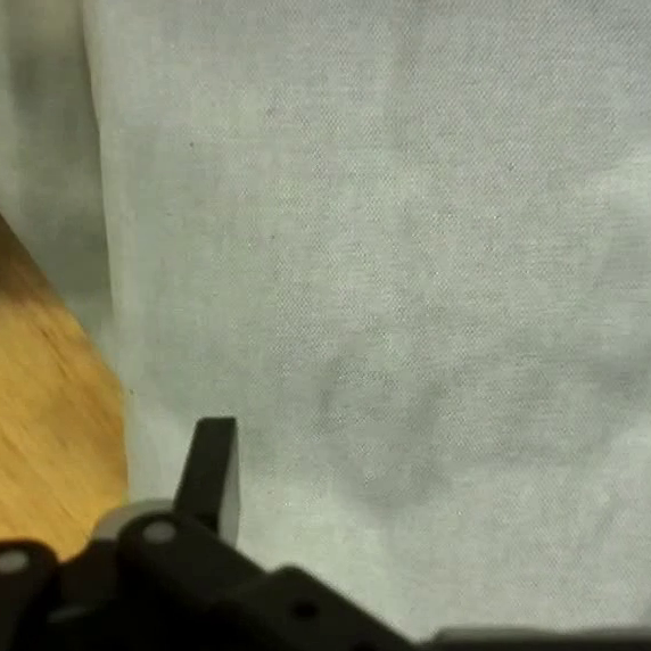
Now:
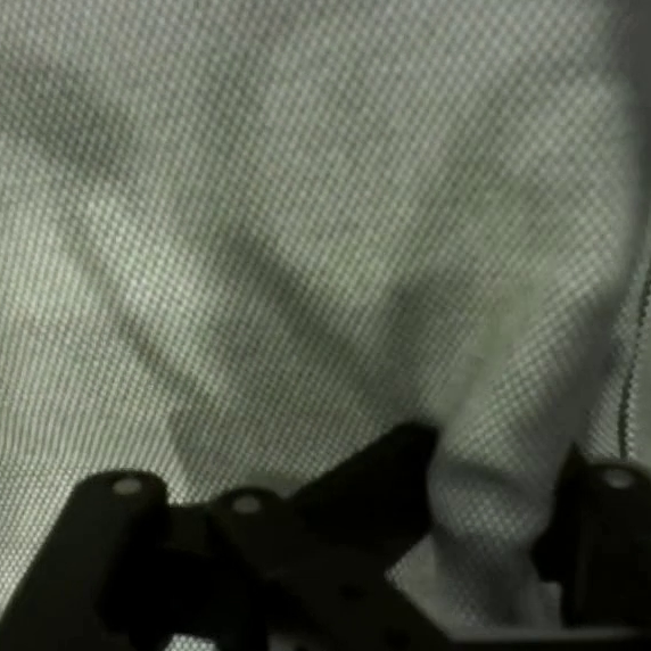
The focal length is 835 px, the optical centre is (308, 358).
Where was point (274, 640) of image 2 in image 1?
on the gripper
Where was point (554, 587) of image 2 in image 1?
moved
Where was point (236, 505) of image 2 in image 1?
on the gripper
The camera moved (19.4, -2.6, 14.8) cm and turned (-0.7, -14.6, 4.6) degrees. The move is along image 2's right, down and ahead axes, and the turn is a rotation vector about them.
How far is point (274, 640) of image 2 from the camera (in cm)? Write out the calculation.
Match in image 1: it moves with the camera, so can't triangulate
Depth ≈ 10.5 cm
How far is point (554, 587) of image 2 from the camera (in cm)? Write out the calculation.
Match in image 1: it moved, so can't triangulate
Depth ≈ 14.1 cm
